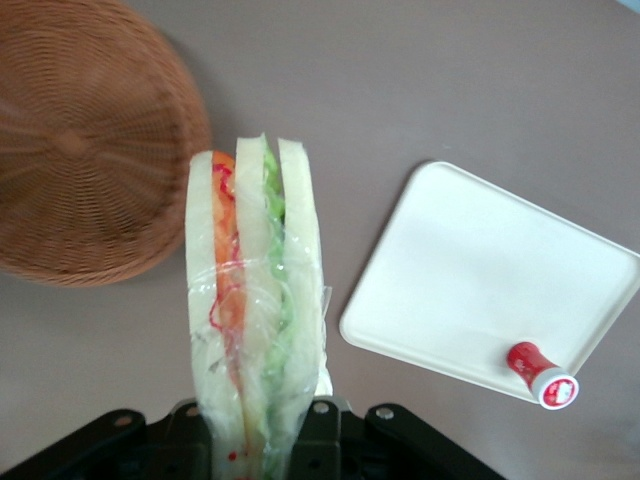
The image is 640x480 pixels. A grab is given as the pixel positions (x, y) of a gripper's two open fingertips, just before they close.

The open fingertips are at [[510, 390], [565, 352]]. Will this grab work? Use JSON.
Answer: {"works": true}

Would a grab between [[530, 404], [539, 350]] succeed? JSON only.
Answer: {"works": true}

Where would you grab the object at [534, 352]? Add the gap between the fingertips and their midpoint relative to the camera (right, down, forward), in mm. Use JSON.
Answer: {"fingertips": [[522, 396], [565, 360]], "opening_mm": 75, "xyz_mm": [300, 181, 523]}

